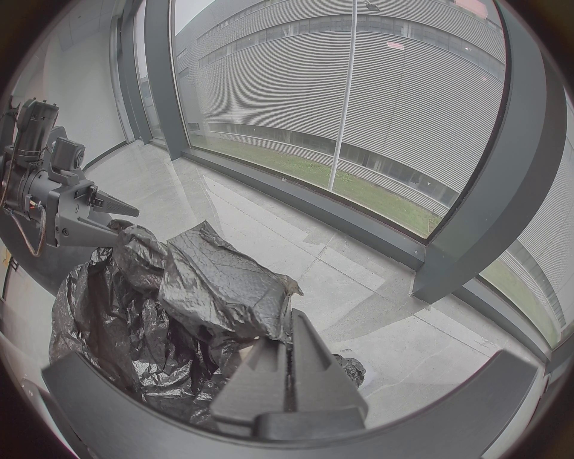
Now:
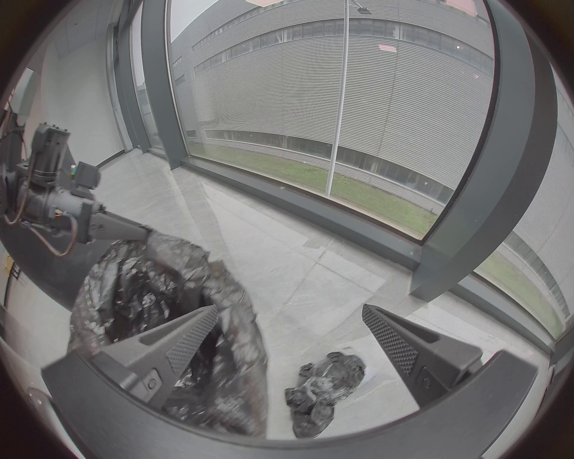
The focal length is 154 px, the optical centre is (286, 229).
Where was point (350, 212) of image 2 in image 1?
[352, 209]
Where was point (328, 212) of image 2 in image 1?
[329, 208]
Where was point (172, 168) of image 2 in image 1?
[173, 159]
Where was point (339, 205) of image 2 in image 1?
[341, 202]
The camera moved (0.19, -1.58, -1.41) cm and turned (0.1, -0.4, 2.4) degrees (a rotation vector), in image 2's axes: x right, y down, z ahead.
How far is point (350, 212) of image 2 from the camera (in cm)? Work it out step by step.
Match in image 1: (352, 209)
Lens distortion: small
Corrected for the turn = (352, 209) rotated by (-0.1, 0.4, -2.4) degrees = (352, 206)
Shift in y = 206 - 212 = -6 px, too small to triangulate
Depth by eye ~ 47.8 cm
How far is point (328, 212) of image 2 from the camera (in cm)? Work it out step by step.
Match in image 1: (329, 208)
Lens distortion: small
Corrected for the turn = (329, 208) rotated by (-0.1, 0.4, -2.4) degrees = (329, 206)
Shift in y = 206 - 212 = -6 px, too small to triangulate
Depth by eye ~ 48.3 cm
